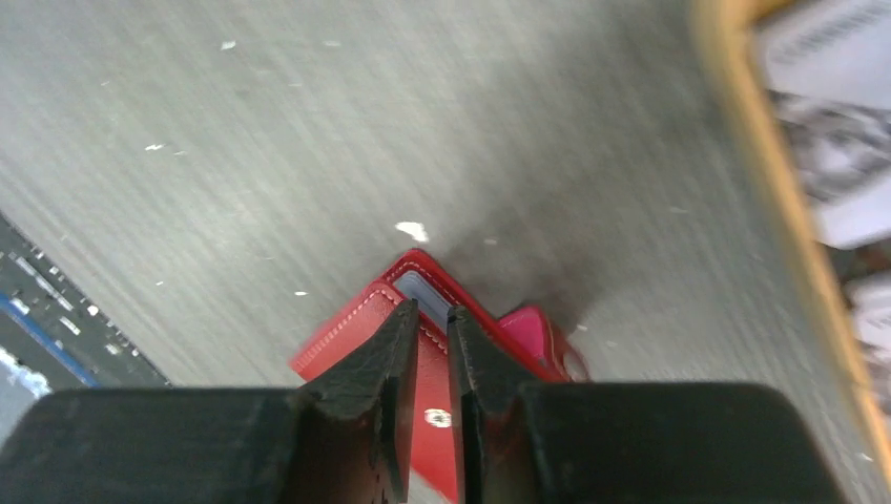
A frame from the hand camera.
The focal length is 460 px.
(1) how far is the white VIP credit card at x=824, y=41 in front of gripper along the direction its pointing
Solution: Roughly 9 mm.
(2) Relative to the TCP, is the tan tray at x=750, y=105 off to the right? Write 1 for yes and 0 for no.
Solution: 1
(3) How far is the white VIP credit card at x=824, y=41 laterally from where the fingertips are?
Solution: Right: 80 mm.
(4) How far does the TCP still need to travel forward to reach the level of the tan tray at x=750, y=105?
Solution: Roughly 8 mm.
